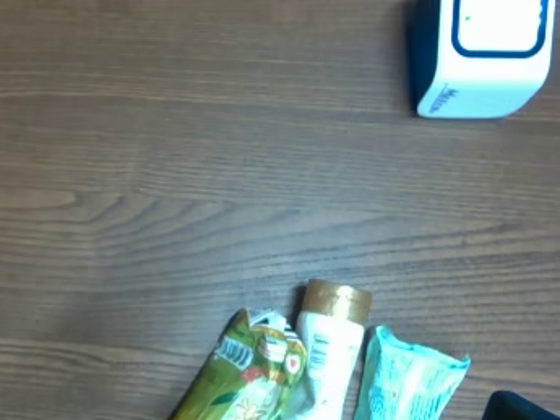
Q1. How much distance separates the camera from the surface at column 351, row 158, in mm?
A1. The depth is 469 mm.

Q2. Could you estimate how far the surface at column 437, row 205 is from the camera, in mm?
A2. Somewhere near 471 mm.

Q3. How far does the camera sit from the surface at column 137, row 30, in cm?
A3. 47 cm, roughly.

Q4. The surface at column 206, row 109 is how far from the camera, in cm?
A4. Estimated at 46 cm.

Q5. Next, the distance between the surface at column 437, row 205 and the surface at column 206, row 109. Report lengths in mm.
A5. 212 mm or so.

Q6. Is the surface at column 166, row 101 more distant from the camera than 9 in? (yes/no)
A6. yes

